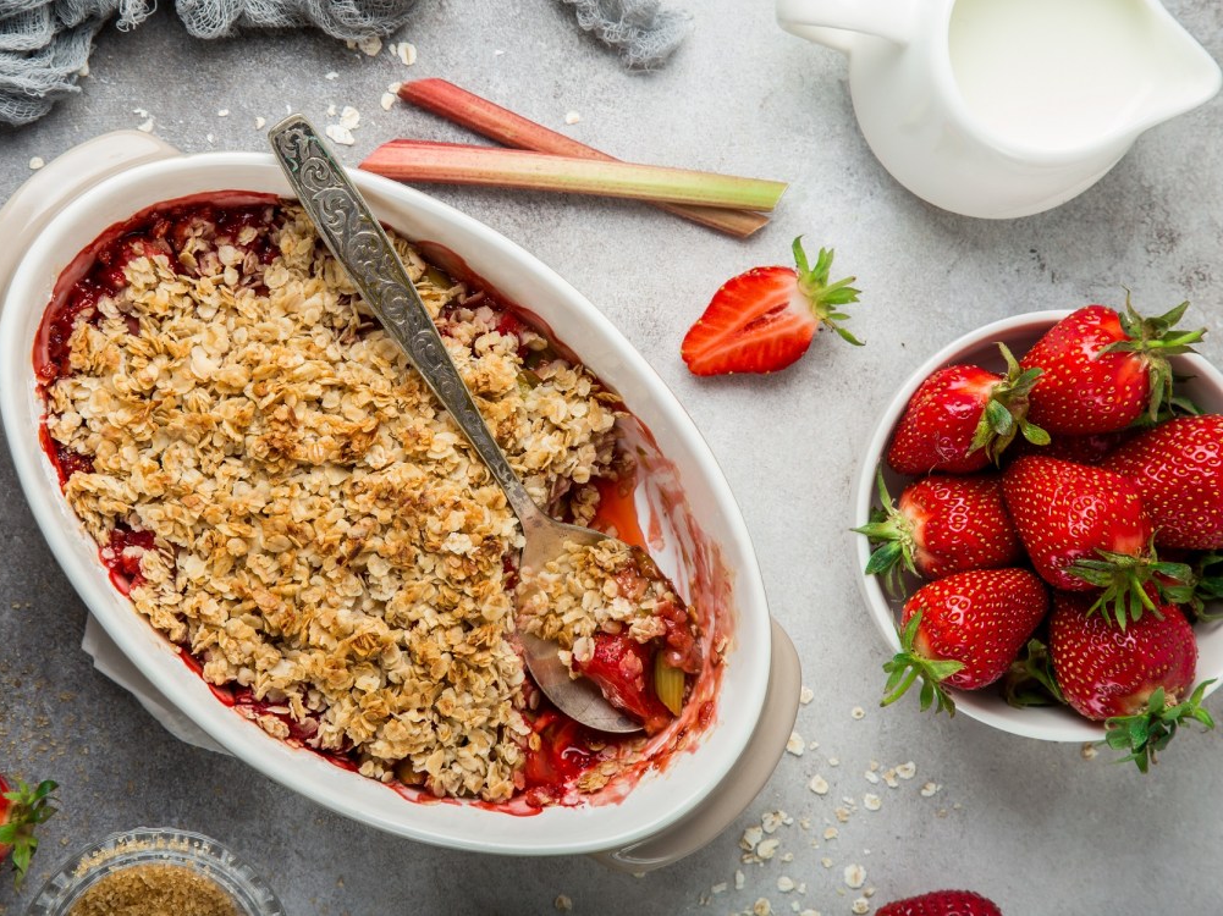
Measure the width of the halved strawberry seen at [769, 316] from the image. Reply in plain English.
Around 32 mm, I'd say.
How far from the camera would you say the metal spoon seen at [441, 379] is? Reply in plain English.
430 mm, roughly.
Do you know how wide the strawberry rhubarb crumble seen at [342, 503] is? Reply in plain English.
I'd estimate 133 mm.
Okay, and how long is the metal spoon seen at [441, 379]? Reply in plain English.
Looks like 193 mm.
Determine the length of the halved strawberry seen at [769, 316]. Reply in plain English.
I make the halved strawberry seen at [769, 316] about 58 mm.
